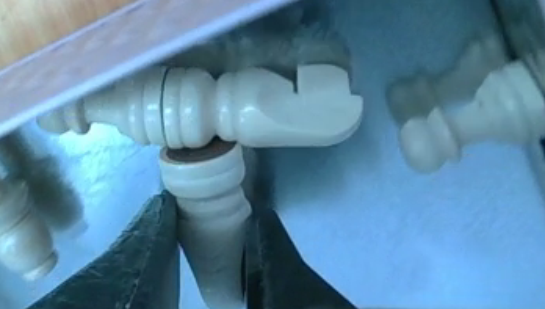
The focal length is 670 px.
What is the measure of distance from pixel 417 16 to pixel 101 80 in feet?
0.234

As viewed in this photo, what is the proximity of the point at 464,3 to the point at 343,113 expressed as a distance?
0.039 metres

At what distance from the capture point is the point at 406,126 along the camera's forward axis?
0.136m

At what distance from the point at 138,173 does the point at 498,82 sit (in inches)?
3.16

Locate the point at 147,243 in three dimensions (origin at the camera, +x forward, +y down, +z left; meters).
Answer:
(0.115, 0.015, 0.021)

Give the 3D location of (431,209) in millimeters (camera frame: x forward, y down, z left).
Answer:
(157, 12, -36)

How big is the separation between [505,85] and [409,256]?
5.1 cm

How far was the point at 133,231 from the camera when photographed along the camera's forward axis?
12.3cm

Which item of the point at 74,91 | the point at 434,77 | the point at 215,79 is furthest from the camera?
the point at 434,77

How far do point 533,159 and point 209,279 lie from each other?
0.076m

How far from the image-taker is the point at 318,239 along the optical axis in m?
0.161

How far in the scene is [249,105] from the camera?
115 mm

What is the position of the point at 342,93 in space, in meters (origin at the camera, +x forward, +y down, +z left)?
(0.116, -0.011, -0.012)

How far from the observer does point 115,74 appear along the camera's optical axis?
0.303 feet

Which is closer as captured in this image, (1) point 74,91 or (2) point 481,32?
(1) point 74,91

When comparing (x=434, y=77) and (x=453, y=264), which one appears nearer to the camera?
(x=434, y=77)

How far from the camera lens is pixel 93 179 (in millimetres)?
156

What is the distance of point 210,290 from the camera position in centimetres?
14.2

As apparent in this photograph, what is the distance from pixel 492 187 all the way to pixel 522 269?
0.080 feet

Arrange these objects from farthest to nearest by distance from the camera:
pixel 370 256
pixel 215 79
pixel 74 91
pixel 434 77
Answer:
pixel 370 256, pixel 434 77, pixel 215 79, pixel 74 91

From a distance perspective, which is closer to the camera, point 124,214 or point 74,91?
point 74,91

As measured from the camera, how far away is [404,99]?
141 mm

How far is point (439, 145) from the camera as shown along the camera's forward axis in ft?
0.435
